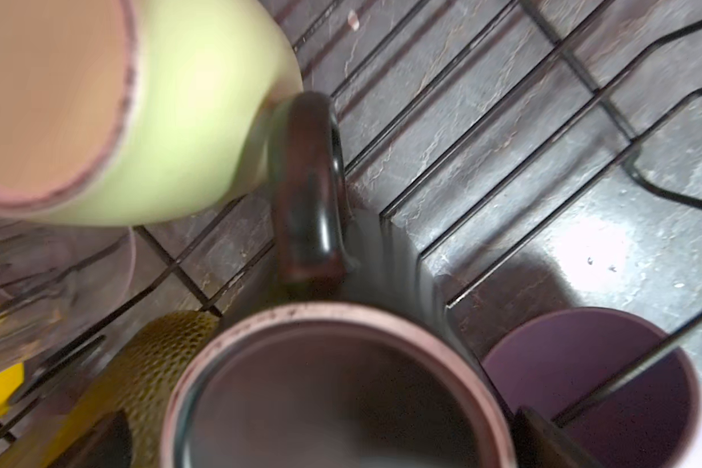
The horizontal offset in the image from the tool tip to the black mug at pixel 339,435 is 0.4 cm right.
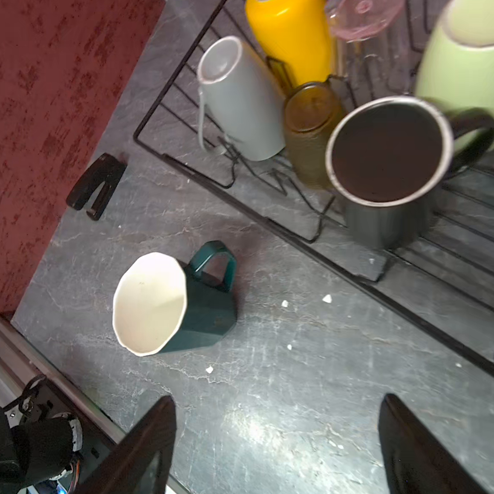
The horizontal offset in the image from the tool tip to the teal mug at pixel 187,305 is 7.2 cm left.
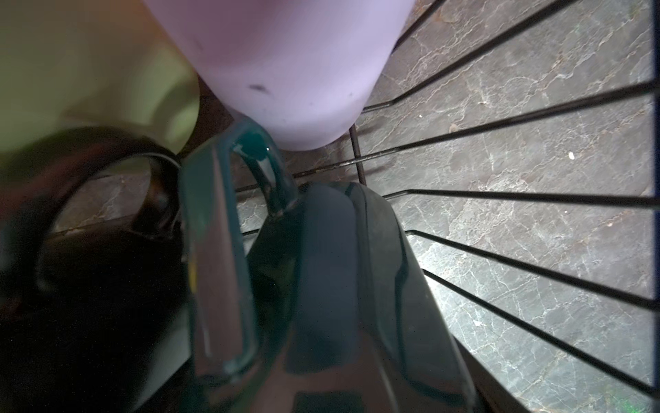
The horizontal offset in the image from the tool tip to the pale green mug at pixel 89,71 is 7.1 cm left.
